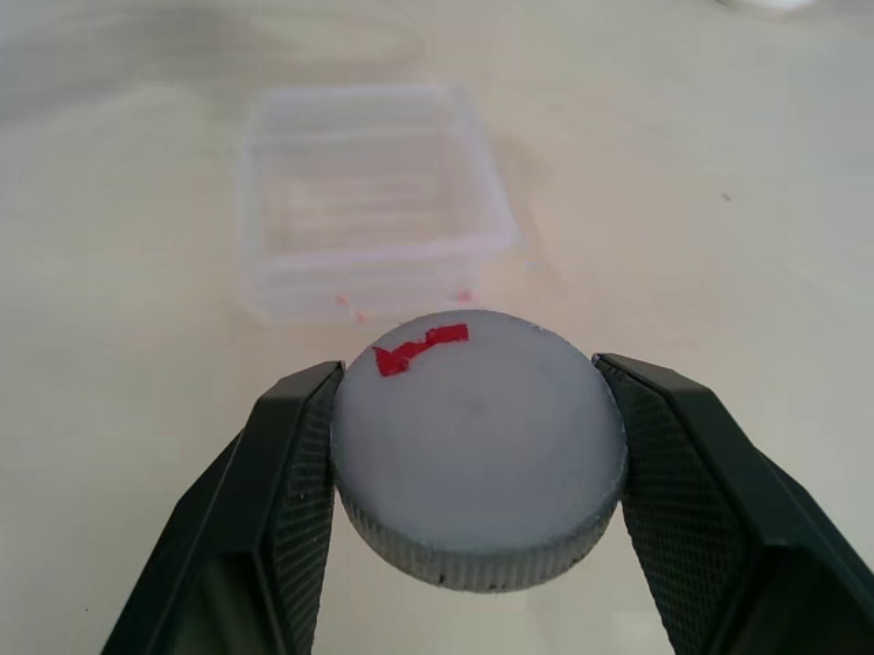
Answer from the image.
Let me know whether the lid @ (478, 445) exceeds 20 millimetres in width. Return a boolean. True
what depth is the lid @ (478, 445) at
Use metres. 0.081 metres.
